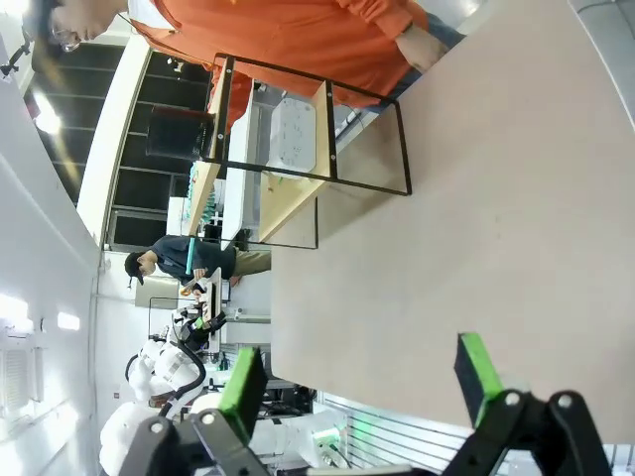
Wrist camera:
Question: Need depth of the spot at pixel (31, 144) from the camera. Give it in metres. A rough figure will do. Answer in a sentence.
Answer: The distance between the lens and the spot at pixel (31, 144) is 2.14m.

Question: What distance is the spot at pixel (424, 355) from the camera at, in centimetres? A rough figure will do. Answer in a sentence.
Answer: Relative to the camera, the spot at pixel (424, 355) sits at a depth of 54cm.

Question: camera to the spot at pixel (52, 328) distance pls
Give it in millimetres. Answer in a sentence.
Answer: The spot at pixel (52, 328) lies at roughly 2952mm from the camera.

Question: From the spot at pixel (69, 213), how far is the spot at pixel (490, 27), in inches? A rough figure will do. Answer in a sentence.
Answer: Measured point to point, the spot at pixel (69, 213) and the spot at pixel (490, 27) are 169in apart.

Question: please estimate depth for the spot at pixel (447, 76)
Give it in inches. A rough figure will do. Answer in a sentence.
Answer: The spot at pixel (447, 76) lies at roughly 21in from the camera.

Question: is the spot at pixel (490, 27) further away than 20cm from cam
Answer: yep

